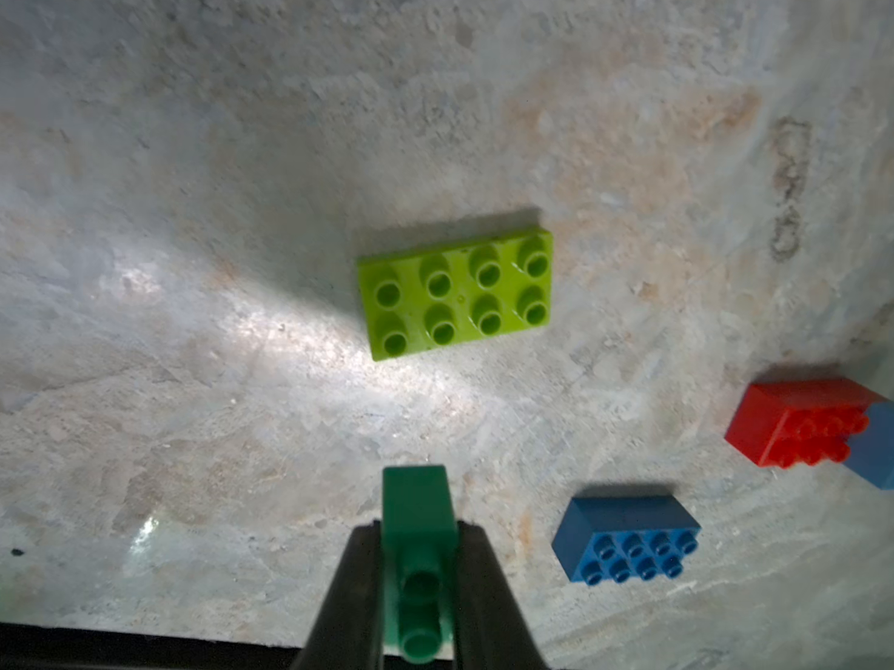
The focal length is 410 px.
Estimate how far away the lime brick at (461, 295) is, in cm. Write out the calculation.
True size ≈ 3.2 cm
Endpoints: (452, 244), (470, 341)
Size in the image = sqrt((470 - 452)^2 + (341 - 244)^2) = 99 px
Distance from the camera = focal length * true size / size in the image = 410 * 3.2 / 99 = 13.3 cm
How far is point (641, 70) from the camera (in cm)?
12.6
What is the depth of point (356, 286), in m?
0.13
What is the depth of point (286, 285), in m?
0.13
